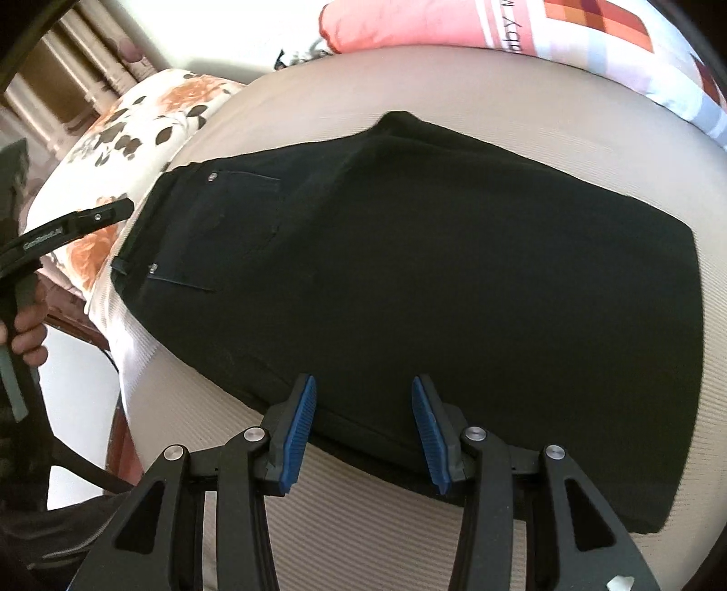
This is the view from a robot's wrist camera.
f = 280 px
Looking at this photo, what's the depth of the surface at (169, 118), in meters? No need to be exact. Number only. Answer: 0.40
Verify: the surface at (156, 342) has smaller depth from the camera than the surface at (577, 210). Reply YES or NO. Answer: NO
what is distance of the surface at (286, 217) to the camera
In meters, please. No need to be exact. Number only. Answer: 0.19
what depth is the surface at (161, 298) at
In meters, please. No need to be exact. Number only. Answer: 0.19
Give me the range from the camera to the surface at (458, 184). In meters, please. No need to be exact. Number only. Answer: 0.16
